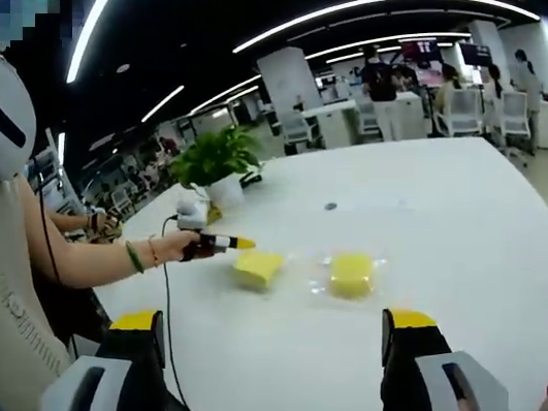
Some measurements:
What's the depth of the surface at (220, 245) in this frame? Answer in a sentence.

The estimated depth of the surface at (220, 245) from the camera is 0.466 m.

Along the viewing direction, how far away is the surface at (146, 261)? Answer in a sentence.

Along the camera's viewing axis, the surface at (146, 261) is 0.389 m out.

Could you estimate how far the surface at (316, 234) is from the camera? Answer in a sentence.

Along the camera's viewing axis, the surface at (316, 234) is 0.535 m out.

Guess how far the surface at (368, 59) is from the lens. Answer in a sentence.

The photo places the surface at (368, 59) at a depth of 2.085 m.

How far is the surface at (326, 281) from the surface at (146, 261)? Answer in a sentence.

The direct distance between the surface at (326, 281) and the surface at (146, 261) works out to 0.370 m.

